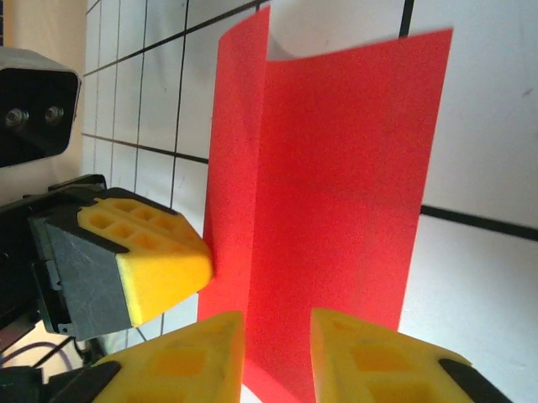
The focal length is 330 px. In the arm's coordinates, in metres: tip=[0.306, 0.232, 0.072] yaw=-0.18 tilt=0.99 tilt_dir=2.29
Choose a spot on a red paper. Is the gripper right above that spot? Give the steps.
Red paper: at (322, 138)
Where the gripper would land: (392, 297)
Offset right in the picture ≈ -0.030 m
Offset up in the picture ≈ 0.072 m
Picture right, in the arm's axes = (cos(yaw), sin(yaw)) = (cos(-0.18), sin(-0.18)) = (0.984, -0.179)
Picture up, in the arm's axes = (-sin(yaw), cos(yaw)) = (0.179, 0.984)
Move = offset right × picture right + offset up × picture up = -0.030 × (0.984, -0.179) + 0.072 × (0.179, 0.984) = (-0.017, 0.076) m
Goal = tip + move = (0.306, 0.232) + (-0.017, 0.076) = (0.289, 0.308) m
Distance to move = √((-0.017)² + 0.076²) = 0.078 m
Lined up (within 0.02 m)? 0.078 ≥ 0.02, so no
